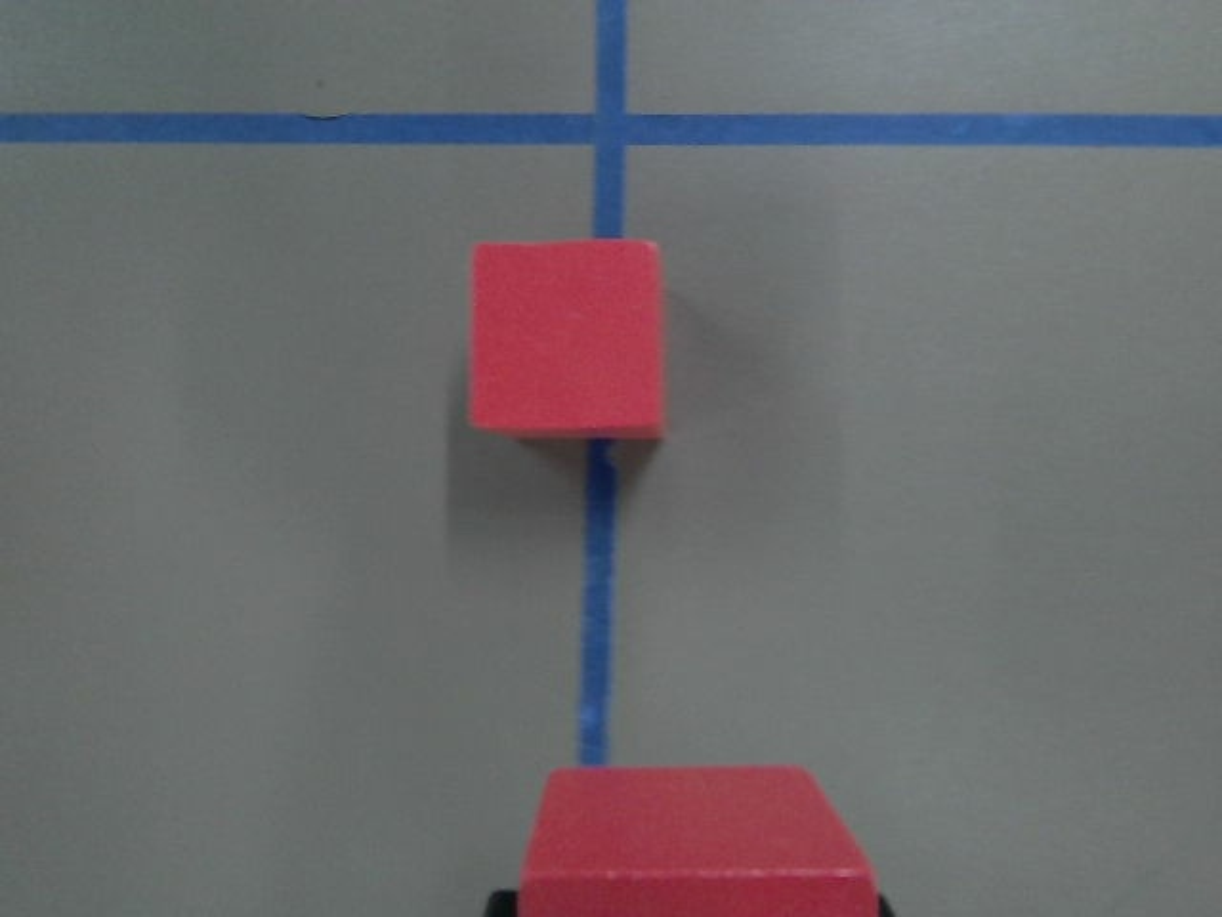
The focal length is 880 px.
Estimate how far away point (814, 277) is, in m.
0.276
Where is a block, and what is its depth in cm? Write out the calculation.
Position in the image: (566, 314)
Endpoints: (567, 241), (567, 436)
Size in the image = 436 - 241 = 195 px
Physical size ≈ 5.2 cm
Distance from the camera = focal length · physical size / size in the image = 880 · 5.2 / 195 = 23.5 cm
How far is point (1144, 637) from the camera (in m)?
0.265
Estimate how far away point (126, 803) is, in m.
0.291
